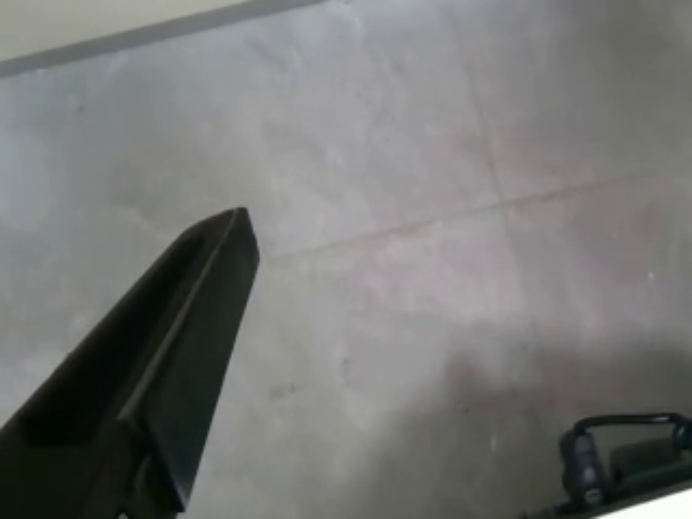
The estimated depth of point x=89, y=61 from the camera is 83.6 centimetres.
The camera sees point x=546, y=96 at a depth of 73.8 centimetres.
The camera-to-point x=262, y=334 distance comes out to 75.6 centimetres.
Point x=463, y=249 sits 73.0 centimetres from the camera.
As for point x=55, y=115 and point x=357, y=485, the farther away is point x=55, y=115.
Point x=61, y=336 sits 79.2 centimetres from the camera.
